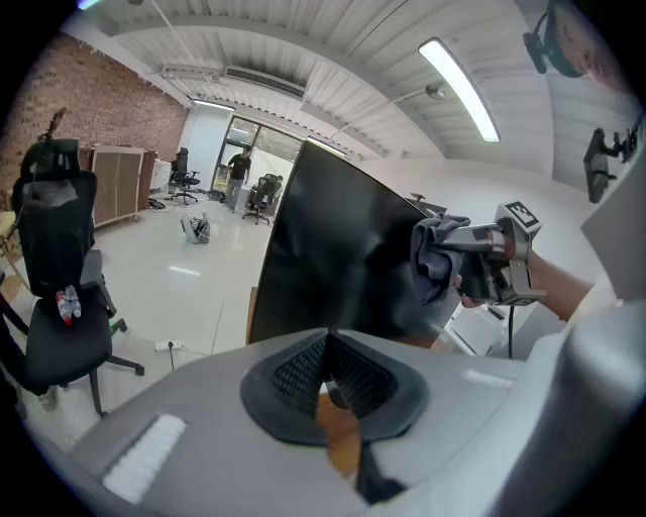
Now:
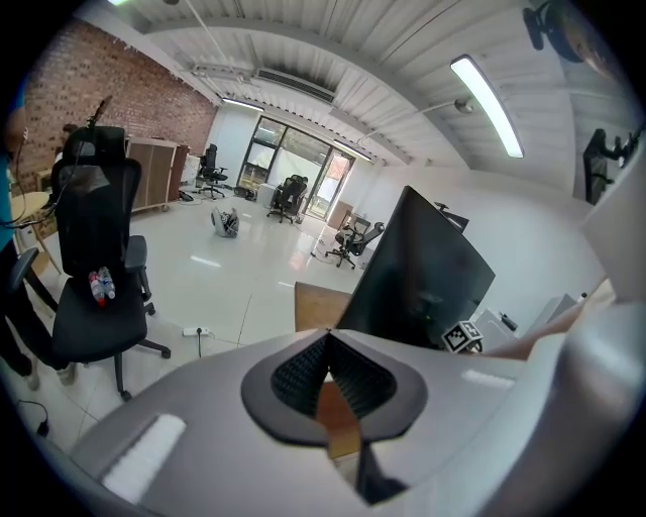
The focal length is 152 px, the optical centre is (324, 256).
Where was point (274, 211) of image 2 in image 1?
[249, 213]
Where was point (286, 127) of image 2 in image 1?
[259, 126]
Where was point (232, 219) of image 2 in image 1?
[203, 224]
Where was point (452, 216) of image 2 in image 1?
[429, 206]
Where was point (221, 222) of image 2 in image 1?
[191, 228]
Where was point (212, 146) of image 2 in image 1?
[183, 150]
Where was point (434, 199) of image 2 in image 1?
[410, 190]
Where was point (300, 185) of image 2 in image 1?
[274, 184]
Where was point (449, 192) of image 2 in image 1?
[426, 182]
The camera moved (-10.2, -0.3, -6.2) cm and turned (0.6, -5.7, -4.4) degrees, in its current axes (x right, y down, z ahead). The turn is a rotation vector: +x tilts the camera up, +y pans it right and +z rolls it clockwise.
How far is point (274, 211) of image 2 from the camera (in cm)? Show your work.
In image 1: (249, 213)
Lens distortion: small
With the camera's turn undone = (249, 213) rotated by (-0.6, 5.7, 4.4) degrees = (270, 212)
Disparity in x = 270 - 274 = -4 px, too small to triangulate
Depth by eye: about 362.4 cm
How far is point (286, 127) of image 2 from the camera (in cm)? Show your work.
In image 1: (259, 126)
Lens distortion: too large to triangulate
Depth by eye: about 380.6 cm
